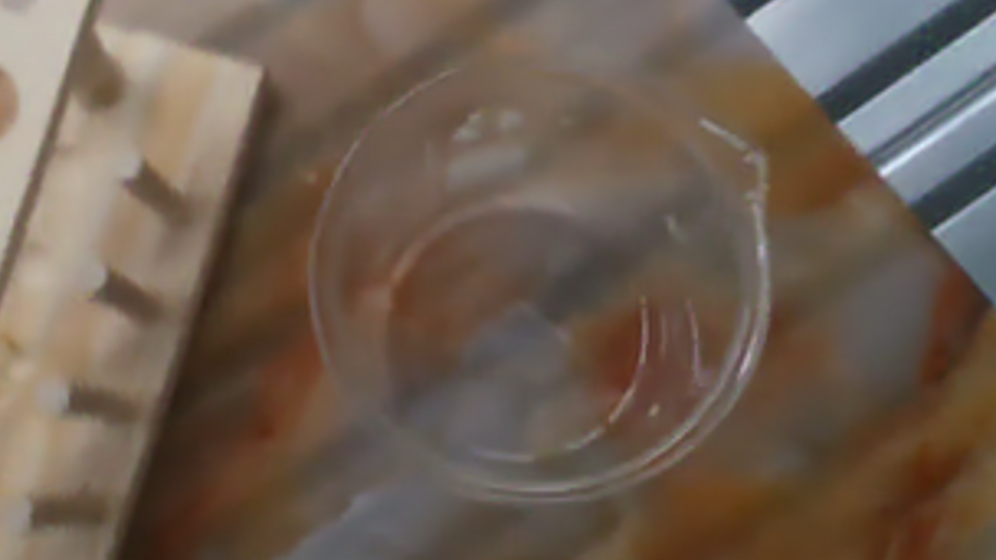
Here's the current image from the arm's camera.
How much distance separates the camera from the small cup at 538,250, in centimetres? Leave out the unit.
42.2

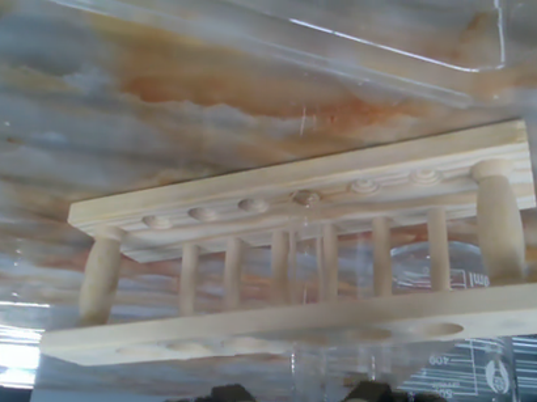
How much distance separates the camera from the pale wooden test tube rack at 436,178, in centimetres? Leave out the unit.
26.6

